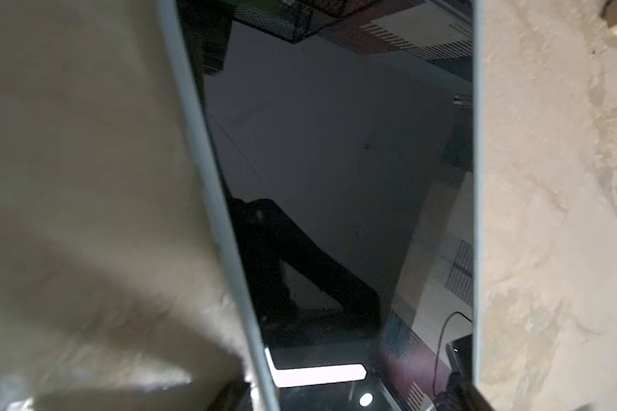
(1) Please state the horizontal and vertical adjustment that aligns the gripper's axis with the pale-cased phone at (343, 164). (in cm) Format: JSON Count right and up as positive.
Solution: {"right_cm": -0.2, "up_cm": 5.6}
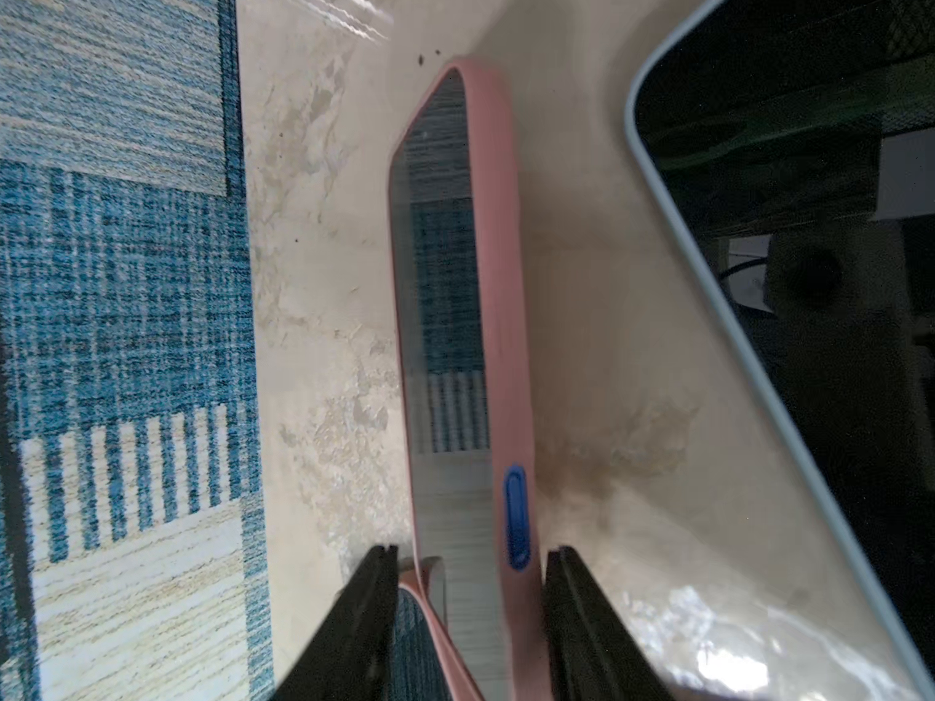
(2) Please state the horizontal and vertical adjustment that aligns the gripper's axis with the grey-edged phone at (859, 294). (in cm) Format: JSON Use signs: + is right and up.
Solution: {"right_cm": 6.7, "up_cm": 6.1}
